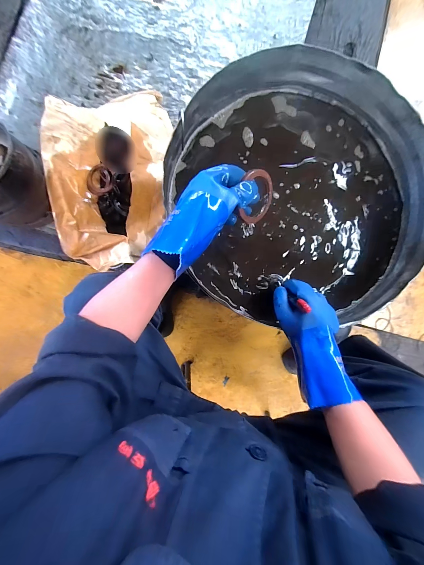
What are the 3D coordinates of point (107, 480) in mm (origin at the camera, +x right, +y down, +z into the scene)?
(-85, 161, 196)

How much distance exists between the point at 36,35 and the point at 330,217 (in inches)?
45.56

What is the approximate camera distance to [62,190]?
28.28 inches

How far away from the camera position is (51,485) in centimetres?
16.9

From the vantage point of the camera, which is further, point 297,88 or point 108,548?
point 297,88

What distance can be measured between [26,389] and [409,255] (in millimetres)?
691

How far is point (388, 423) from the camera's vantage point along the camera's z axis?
1.245 ft

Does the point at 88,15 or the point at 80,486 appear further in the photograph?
the point at 88,15

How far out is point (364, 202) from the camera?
577mm

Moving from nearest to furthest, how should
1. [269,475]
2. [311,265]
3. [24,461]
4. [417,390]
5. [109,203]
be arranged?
[24,461] → [269,475] → [417,390] → [311,265] → [109,203]

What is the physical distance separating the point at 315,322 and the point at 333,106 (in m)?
0.542

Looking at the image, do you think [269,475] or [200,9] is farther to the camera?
[200,9]

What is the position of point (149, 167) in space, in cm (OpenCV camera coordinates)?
(-18.7, -34.6, 72.8)

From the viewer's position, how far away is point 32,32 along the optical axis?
82.7cm

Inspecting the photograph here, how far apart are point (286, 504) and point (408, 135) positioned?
0.708 m

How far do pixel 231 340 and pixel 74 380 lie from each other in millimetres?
645

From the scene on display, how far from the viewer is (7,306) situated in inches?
31.62

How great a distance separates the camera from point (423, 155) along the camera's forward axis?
0.513m

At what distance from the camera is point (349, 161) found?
58.3cm

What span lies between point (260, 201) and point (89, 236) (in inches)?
21.27

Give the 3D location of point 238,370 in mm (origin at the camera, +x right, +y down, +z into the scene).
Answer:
(92, 309, 845)

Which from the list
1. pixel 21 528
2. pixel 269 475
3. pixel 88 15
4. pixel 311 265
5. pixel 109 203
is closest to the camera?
pixel 21 528

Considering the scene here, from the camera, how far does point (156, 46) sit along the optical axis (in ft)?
2.900
